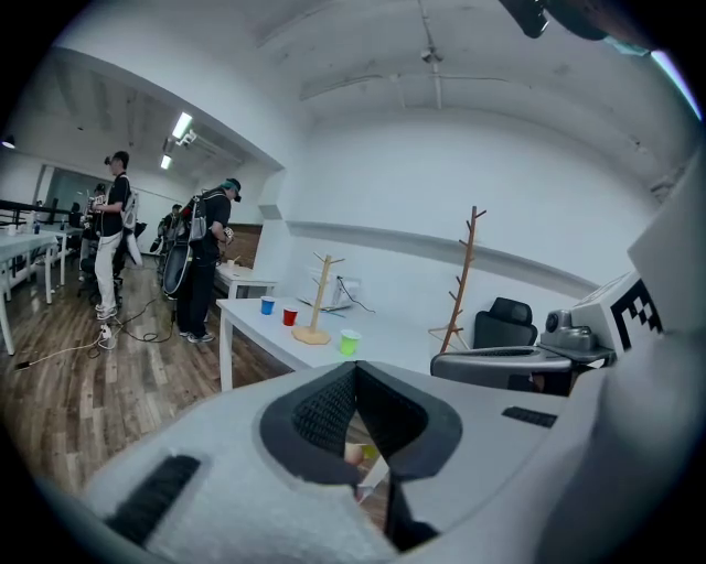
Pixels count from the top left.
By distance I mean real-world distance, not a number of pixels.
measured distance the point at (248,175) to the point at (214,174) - 2.16 m
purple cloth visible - false
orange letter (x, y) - not in this picture
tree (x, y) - (320,297)
